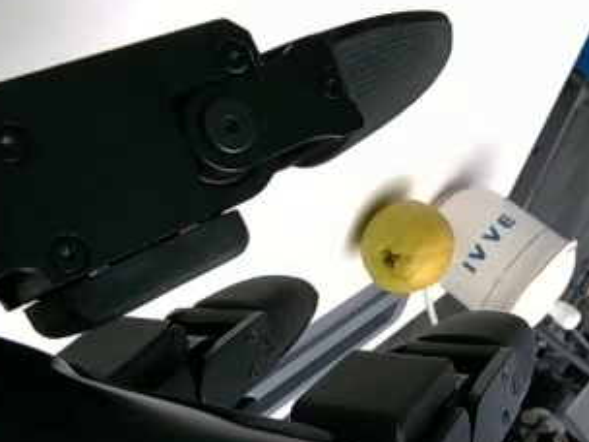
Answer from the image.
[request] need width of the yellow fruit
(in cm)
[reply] 5.7cm
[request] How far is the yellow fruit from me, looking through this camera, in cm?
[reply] 45.8cm
